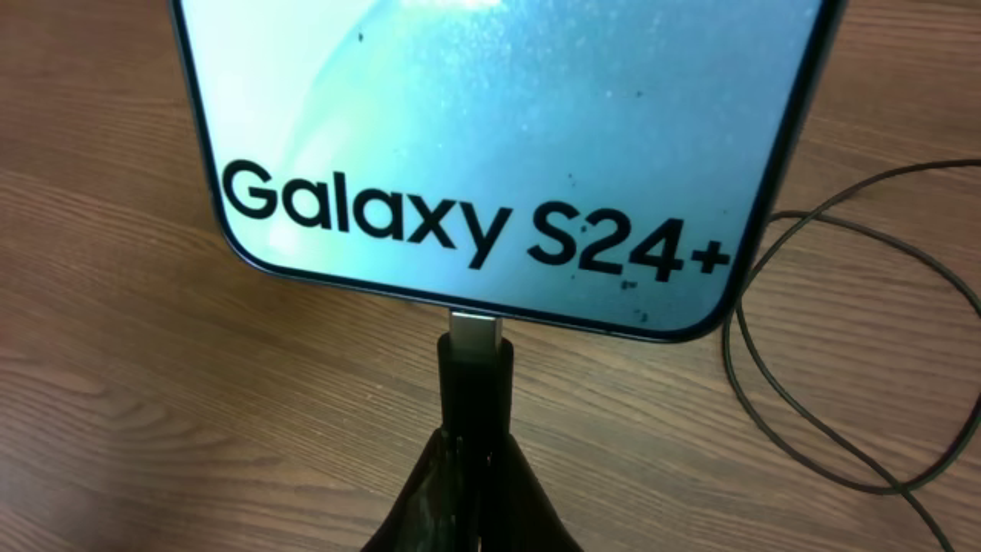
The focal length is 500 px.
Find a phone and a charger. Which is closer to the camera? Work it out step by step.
Phone: pixel (491, 123), depth ≈ 6.0 cm
Charger: pixel (472, 368), depth ≈ 8.7 cm
Compare the depths: 6.0 < 8.7
Closer: phone
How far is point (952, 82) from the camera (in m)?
0.41
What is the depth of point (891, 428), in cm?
35.3
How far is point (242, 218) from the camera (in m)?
0.07
